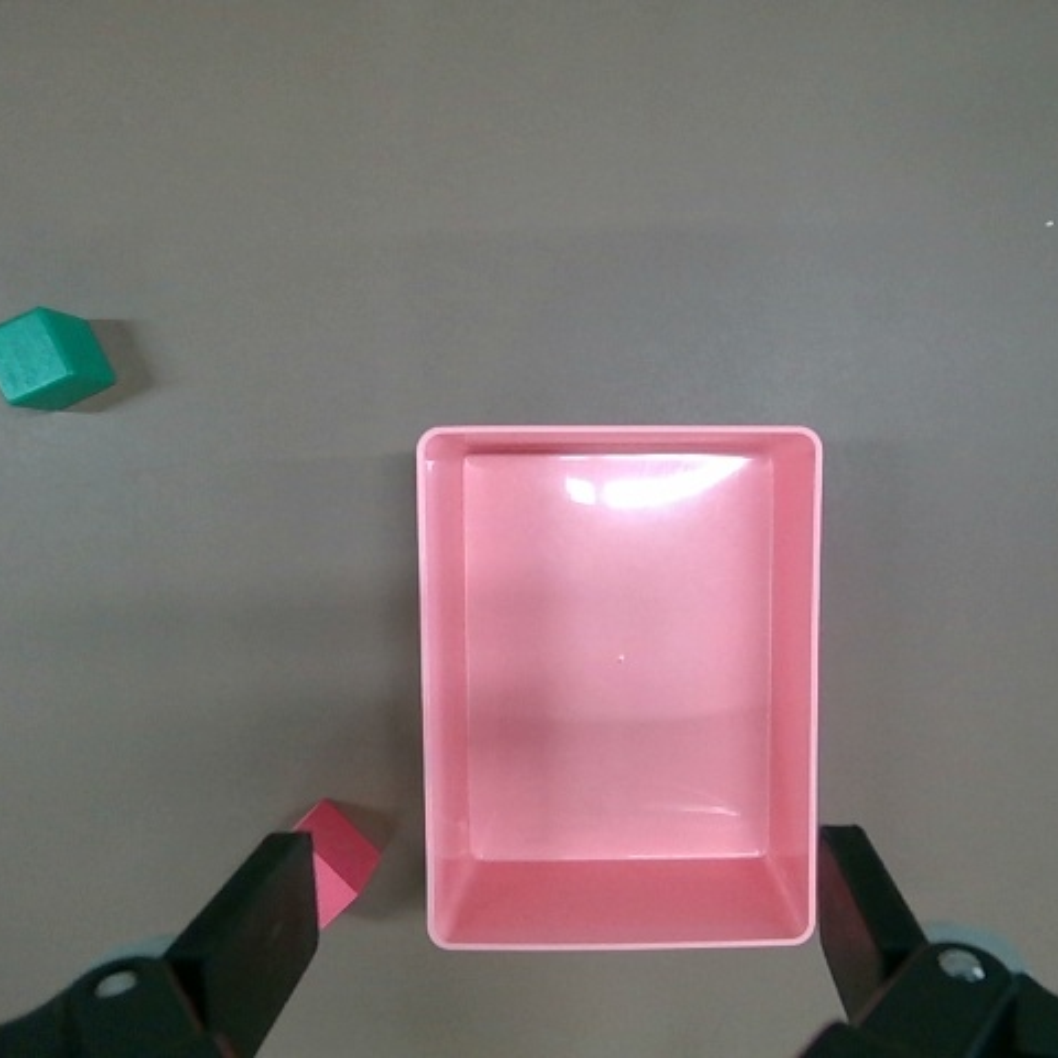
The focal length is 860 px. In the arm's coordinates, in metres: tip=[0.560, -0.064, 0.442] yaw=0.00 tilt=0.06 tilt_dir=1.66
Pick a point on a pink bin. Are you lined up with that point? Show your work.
Pink bin: at (622, 574)
Where the gripper would land: (607, 584)
Offset right in the image ≈ 0.011 m
Offset up in the image ≈ 0.007 m
Image right, in the arm's axes = (cos(yaw), sin(yaw)) = (cos(0.00), sin(0.00)) = (1.000, 0.000)
Image up, in the arm's axes = (-sin(yaw), cos(yaw)) = (0.000, 1.000)
Move = offset right * image right + offset up * image up = 0.011 * (1.000, 0.000) + 0.007 * (0.000, 1.000) = (0.011, 0.007) m
Goal = tip + move = (0.560, -0.064) + (0.011, 0.007) = (0.571, -0.057) m
Distance to move = sqrt(0.011^2 + 0.007^2) = 0.013 m
Lined up (within 0.02 m)? 0.013 < 0.02, so yes
